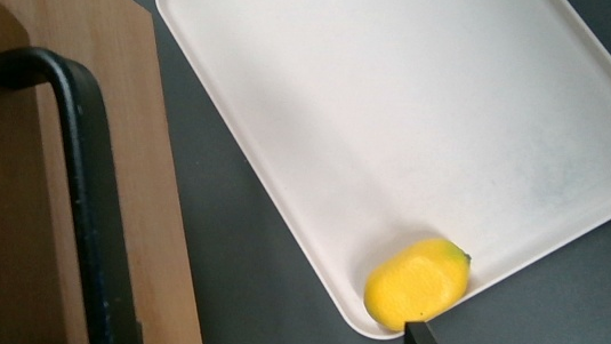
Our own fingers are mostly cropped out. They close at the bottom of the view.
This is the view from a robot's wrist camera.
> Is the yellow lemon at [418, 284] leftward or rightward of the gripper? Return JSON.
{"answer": "right"}
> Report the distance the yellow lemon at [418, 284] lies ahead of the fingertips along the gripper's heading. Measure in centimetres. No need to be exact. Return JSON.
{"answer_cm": 15}
